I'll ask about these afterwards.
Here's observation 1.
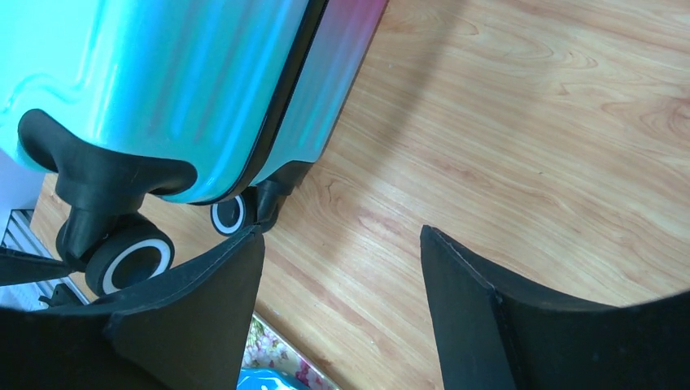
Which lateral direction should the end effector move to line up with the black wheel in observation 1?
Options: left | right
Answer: left
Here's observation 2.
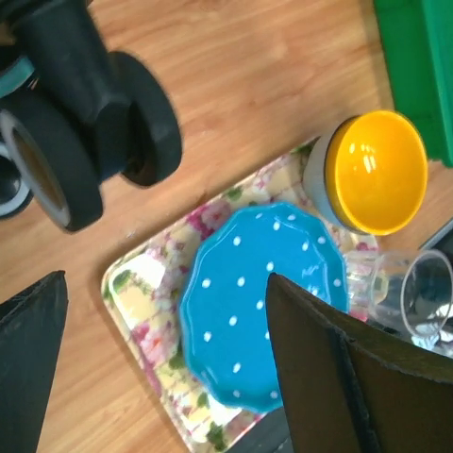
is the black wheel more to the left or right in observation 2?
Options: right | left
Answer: left
